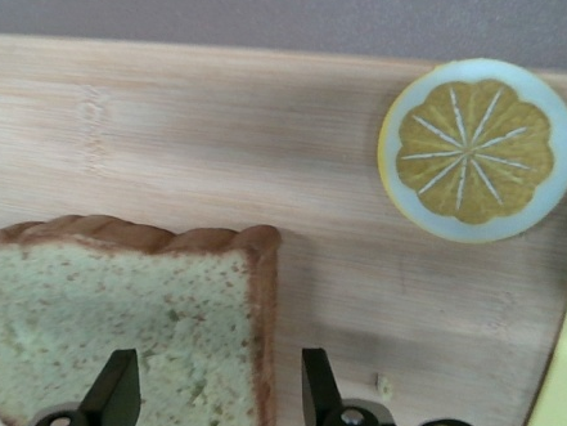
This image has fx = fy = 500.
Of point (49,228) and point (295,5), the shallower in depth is point (295,5).
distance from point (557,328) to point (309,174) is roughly 98 millimeters
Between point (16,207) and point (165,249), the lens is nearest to point (165,249).
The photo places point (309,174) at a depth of 177 millimeters.
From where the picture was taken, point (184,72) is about 176 millimeters away.
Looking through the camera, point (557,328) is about 173 millimeters away.
